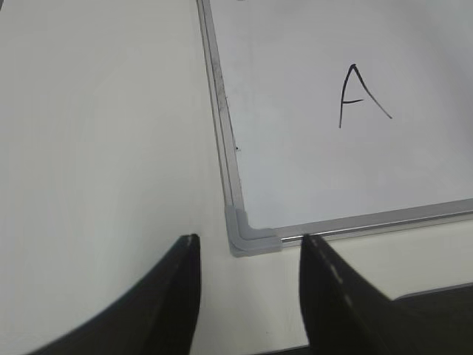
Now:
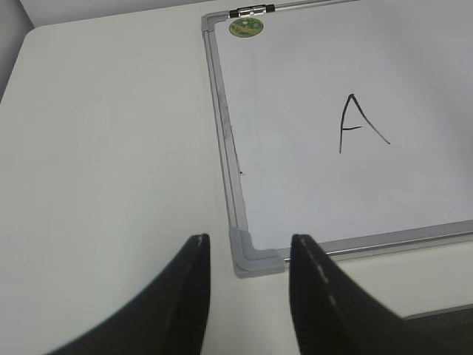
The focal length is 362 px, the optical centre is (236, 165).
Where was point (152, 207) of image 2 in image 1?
[145, 183]
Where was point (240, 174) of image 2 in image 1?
[236, 149]
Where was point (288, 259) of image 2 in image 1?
[285, 240]
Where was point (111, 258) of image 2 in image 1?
[104, 236]
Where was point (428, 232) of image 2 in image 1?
[427, 211]
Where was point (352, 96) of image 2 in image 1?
[353, 67]
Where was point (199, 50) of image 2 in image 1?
[192, 13]
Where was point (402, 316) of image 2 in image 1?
[398, 295]
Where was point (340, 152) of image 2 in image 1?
[340, 127]
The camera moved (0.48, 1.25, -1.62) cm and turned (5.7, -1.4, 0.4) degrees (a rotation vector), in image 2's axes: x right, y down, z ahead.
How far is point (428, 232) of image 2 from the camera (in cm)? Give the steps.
Match in image 1: (427, 211)
Lens distortion: small
With the camera's turn undone = (427, 211) rotated by (-5.7, 1.4, -0.4) degrees = (442, 248)
Disparity in y = 248 - 232 = 16 px
Pixels from centre = 248 - 165 = 83 px
Depth = (focal length × move down - pixels from centre × move ahead) / disparity = (362 × 1.25 - 83 × (-1.62)) / 16 = (452.5 - (-134.46)) / 16 = 586.96 / 16 = 36.7 cm
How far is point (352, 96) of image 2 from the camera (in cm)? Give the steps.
Match in image 1: (353, 67)
Lens distortion: small
With the camera's turn undone = (353, 67) rotated by (-5.7, 1.4, -0.4) degrees = (360, 103)
Disparity in x = 360 - 352 = 8 px, too small to triangulate
Estimated depth ≈ 47.8 cm
